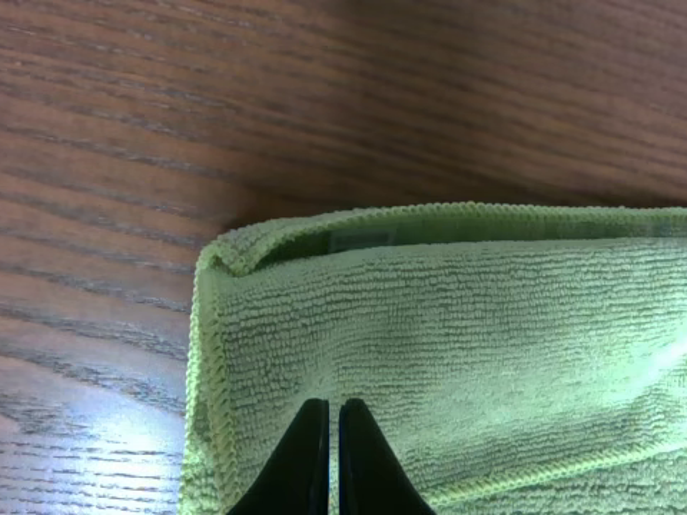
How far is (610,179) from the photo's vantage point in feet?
0.54

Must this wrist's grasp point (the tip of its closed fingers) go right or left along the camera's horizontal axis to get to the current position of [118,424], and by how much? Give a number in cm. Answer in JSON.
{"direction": "left", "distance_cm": 6.5}

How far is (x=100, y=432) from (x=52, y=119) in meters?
0.09

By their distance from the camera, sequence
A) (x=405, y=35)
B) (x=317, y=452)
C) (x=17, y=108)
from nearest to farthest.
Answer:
(x=317, y=452) → (x=17, y=108) → (x=405, y=35)

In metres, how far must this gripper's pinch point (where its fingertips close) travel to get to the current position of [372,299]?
0.05

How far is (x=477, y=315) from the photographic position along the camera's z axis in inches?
5.56

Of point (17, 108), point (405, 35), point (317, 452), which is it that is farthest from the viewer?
point (405, 35)

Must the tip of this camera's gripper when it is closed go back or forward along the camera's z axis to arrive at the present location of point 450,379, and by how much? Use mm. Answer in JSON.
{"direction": "forward", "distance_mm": 46}

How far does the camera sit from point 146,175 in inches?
5.41

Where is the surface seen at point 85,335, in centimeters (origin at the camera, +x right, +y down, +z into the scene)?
(-7.7, 2.3, 13.5)

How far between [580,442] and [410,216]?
0.10 metres

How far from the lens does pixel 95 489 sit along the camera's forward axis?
0.450 ft

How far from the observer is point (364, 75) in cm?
14.9

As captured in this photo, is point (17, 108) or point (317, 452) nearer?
point (317, 452)

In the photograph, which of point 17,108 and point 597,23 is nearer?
point 17,108

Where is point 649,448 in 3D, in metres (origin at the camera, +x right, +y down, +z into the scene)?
(0.108, 0.068, 0.165)

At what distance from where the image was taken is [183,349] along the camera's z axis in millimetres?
141

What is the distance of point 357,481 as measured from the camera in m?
0.06

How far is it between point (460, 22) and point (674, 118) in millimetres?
87

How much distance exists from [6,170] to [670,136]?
220 mm

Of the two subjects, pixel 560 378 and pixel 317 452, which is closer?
pixel 317 452

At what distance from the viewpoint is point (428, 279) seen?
137 mm

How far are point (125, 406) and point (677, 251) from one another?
0.604 ft

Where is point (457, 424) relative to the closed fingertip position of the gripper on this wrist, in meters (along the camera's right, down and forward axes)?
(0.039, 0.019, 0.053)

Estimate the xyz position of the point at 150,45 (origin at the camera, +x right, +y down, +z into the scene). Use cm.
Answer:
(-5.8, -6.3, 13.6)

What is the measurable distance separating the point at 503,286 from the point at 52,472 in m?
0.15

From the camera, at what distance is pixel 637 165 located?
16.8 centimetres
